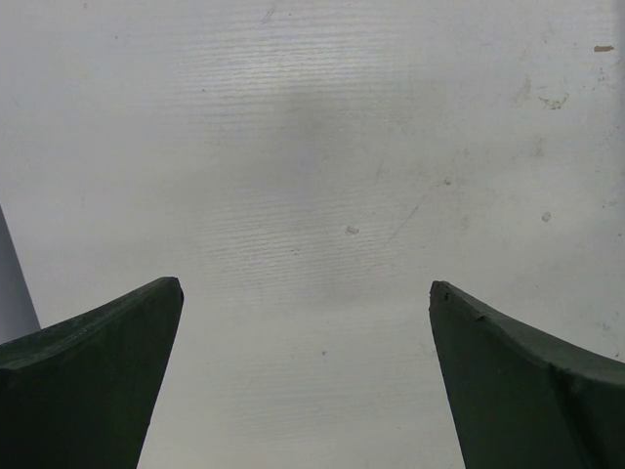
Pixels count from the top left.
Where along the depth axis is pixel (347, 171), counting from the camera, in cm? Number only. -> 27.9
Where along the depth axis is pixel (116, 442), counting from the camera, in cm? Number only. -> 10.3
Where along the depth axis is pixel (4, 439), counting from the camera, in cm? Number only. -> 6.7
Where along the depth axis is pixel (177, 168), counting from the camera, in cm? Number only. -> 27.5
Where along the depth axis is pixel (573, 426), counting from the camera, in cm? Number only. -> 6.4
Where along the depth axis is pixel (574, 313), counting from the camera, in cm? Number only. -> 31.6
